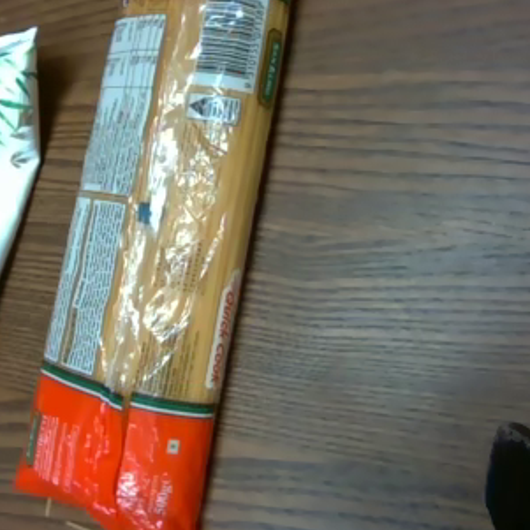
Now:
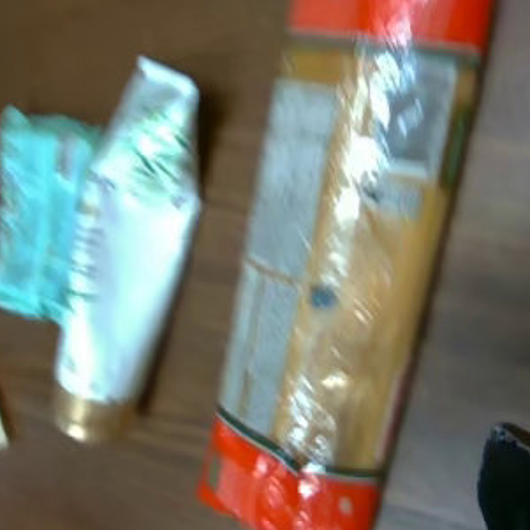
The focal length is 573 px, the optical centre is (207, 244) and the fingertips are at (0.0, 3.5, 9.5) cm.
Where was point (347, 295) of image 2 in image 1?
[173, 202]
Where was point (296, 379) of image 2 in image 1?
[123, 301]
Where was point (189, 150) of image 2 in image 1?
[31, 104]
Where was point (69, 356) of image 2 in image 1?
out of view
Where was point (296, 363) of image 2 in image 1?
[123, 284]
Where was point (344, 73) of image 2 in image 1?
[174, 4]
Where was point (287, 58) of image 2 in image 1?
[126, 1]
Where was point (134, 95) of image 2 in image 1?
out of view
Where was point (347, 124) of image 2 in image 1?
[176, 47]
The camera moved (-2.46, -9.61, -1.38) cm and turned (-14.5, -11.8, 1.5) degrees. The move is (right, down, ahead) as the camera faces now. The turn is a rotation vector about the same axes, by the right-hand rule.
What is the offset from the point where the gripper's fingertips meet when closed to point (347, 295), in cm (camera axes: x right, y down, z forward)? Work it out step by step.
Same point in image 1: (173, 202)
Lens distortion: small
Corrected for the turn = (173, 202) rotated by (14.5, 11.8, -1.5) degrees = (290, 48)
Shift in y = 48 − 295 = -247 px
Pixels from centre = 48 − 244 = -196 px
Depth = (focal length × move down − pixels from centre × move ahead) / shift = (573 × (-9.61) − (-196) × (-1.38)) / (-247) = (-5506.53 − 270.48) / (-247) = -5777.01 / (-247) = 23.4 cm
Right of the camera = (x − centre x) × depth / focal length = (347 − 207) × 23.4 / 573 = 5.7 cm
Down from the camera = (y − centre y) × depth / focal length = (295 − 244) × 23.4 / 573 = 2.1 cm
From the fingertips = (right, down, depth) − fingertips = (5.7, 2.1, 23.4) − (0.0, 3.5, 9.5) = (5.7, -1.4, 13.9) cm
Between the fingers? no
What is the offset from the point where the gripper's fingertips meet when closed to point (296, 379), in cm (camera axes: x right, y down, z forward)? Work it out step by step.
Same point in image 1: (123, 301)
Lens distortion: small
Corrected for the turn = (123, 301) rotated by (14.5, 11.8, -1.5) degrees = (242, 155)
Shift in y = 155 − 379 = -224 px
Pixels from centre = 155 − 244 = -89 px
Depth = (focal length × move down − pixels from centre × move ahead) / shift = (573 × (-9.61) − (-89) × (-1.38)) / (-224) = (-5506.53 − 122.82) / (-224) = -5629.35 / (-224) = 25.1 cm
Right of the camera = (x − centre x) × depth / focal length = (296 − 207) × 25.1 / 573 = 3.9 cm
Down from the camera = (y − centre y) × depth / focal length = (379 − 244) × 25.1 / 573 = 5.9 cm
From the fingertips = (right, down, depth) − fingertips = (3.9, 5.9, 25.1) − (0.0, 3.5, 9.5) = (3.9, 2.4, 15.6) cm
Between the fingers? no
